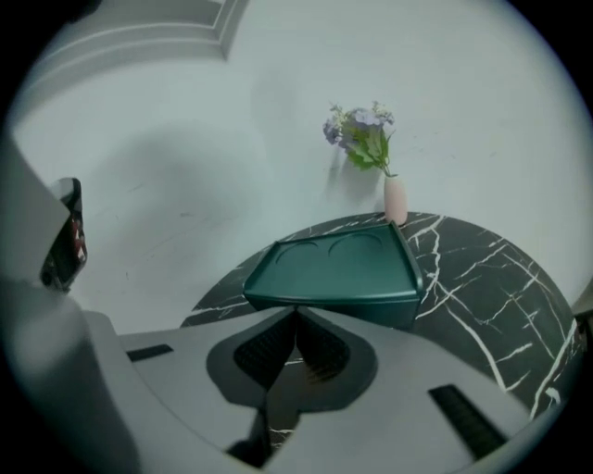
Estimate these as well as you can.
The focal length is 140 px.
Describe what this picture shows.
A gripper points toward a dark green box on a round, dark marble-patterned table, with purple flowers in a pink vase behind it against a pale wall.

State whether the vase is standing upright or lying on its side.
Standing upright

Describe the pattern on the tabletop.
The tabletop is black with white, marble-like veins.

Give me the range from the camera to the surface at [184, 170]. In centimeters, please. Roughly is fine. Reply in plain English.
It's roughly 34 centimeters from the lens.

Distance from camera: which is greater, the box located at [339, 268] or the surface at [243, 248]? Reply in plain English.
The surface at [243, 248] sits farther back.

